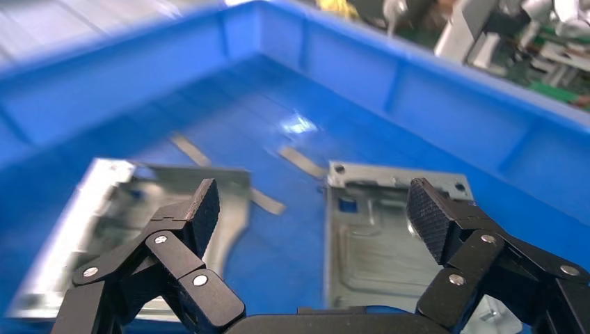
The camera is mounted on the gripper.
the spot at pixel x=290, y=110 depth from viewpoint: 37.7 cm
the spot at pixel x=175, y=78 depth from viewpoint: 38.5 cm
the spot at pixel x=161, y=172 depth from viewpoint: 27.4 cm
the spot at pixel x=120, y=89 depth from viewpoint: 34.1 cm
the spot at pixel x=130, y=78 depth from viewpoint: 34.5 cm
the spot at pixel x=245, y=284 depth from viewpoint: 22.8 cm
